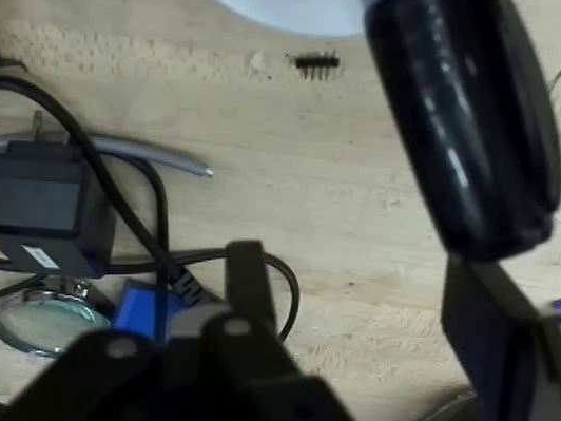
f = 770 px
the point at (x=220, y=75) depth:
10.9 inches.
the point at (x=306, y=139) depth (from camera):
11.7 inches.
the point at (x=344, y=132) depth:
11.6 inches.
